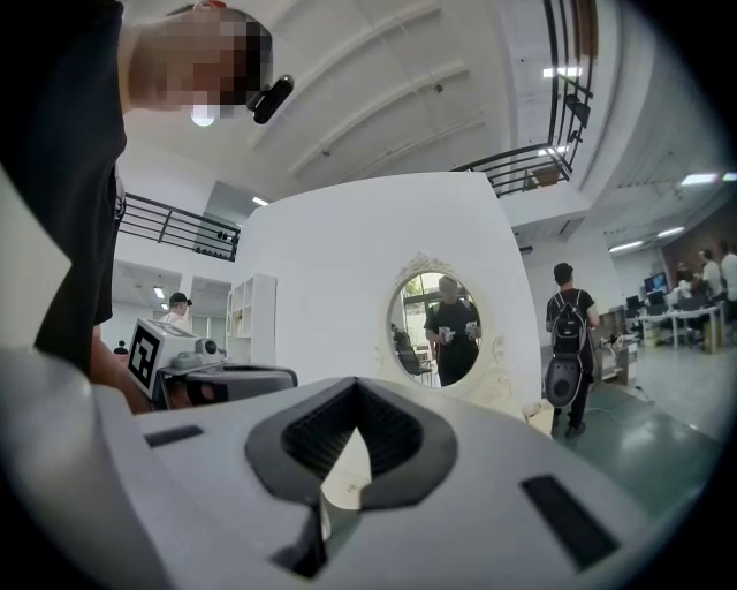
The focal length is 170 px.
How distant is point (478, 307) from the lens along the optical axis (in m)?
0.695

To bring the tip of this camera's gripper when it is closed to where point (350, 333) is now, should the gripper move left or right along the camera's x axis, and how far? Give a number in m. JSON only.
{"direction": "left", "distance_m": 0.092}

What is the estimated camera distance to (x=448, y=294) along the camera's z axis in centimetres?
82.5

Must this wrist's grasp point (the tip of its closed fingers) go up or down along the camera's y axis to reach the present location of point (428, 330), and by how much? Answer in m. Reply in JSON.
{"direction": "down", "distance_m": 0.133}

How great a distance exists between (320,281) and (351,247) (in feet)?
1.240

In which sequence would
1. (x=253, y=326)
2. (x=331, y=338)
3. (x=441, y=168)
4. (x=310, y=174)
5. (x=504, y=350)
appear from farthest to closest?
(x=310, y=174)
(x=441, y=168)
(x=253, y=326)
(x=331, y=338)
(x=504, y=350)

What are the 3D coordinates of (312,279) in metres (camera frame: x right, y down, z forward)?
(-0.451, -0.126, 1.433)

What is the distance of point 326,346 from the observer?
121.4 centimetres

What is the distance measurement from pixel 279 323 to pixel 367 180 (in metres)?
1.563

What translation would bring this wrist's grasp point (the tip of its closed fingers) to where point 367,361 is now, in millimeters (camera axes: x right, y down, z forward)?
(19, 346, 893)

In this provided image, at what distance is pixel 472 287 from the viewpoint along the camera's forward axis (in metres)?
0.726

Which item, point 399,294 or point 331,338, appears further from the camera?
point 331,338

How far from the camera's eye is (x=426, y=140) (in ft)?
11.413

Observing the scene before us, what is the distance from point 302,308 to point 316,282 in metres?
0.262

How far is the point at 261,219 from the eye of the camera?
101.23 inches

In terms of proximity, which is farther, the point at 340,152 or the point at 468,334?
the point at 340,152

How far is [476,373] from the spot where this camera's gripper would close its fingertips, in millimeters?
792

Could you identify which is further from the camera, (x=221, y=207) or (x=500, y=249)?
(x=221, y=207)

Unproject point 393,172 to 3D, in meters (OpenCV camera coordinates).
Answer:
(0.726, -3.249, 4.053)

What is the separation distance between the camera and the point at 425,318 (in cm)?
88.2

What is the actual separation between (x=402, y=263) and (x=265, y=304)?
1.482m

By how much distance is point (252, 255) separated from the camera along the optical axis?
2.436m

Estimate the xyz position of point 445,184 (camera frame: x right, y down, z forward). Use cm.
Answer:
(48.5, -67.1, 91.2)

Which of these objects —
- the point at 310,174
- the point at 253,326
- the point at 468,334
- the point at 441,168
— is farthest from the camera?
the point at 310,174

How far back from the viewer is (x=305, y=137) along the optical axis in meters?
3.452

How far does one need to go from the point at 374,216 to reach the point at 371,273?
17.05 inches

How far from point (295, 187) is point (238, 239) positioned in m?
2.440
